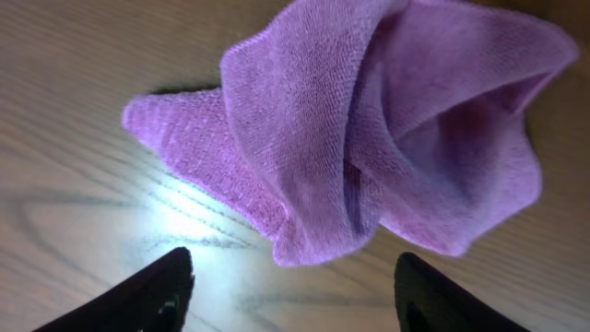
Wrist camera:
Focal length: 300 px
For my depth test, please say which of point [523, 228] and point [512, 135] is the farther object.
point [523, 228]
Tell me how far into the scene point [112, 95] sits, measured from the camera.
20.2 cm
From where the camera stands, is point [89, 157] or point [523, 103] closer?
point [523, 103]
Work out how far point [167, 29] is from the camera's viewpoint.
19.1 cm
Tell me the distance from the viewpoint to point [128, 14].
19.1 cm
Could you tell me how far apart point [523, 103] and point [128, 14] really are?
24.7 cm
